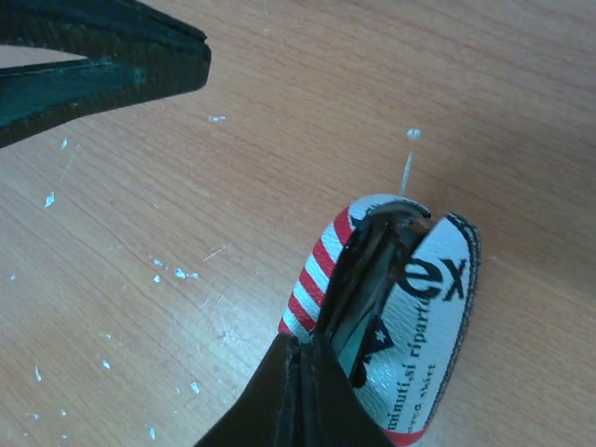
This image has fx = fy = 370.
distance to the surface at (372, 169) minus distance to the surface at (422, 411): 5.4 cm
measured depth of the surface at (237, 348): 17.5 cm
d(the surface at (58, 174), the surface at (237, 348)): 15.8 cm
depth order the surface at (177, 289) vs the surface at (92, 291) - farther: the surface at (92, 291)
the surface at (58, 174) range from camera: 22.4 cm
the surface at (92, 291) to the surface at (372, 169) straight line: 18.1 cm
